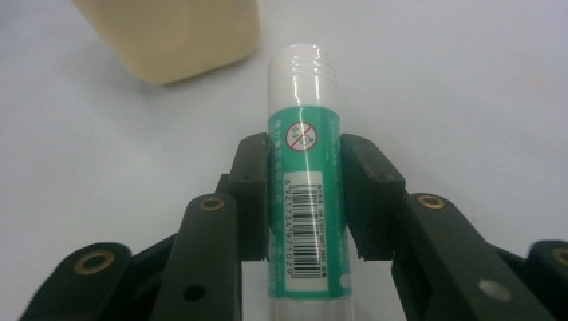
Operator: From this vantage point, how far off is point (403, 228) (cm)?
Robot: 7.1
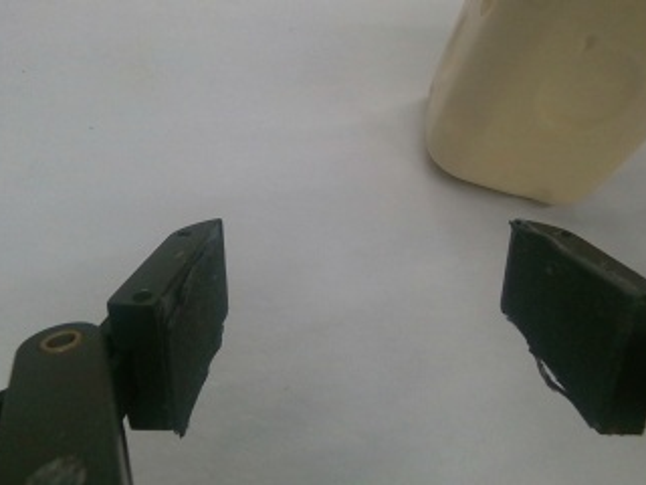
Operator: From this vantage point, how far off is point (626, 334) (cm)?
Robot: 7.0
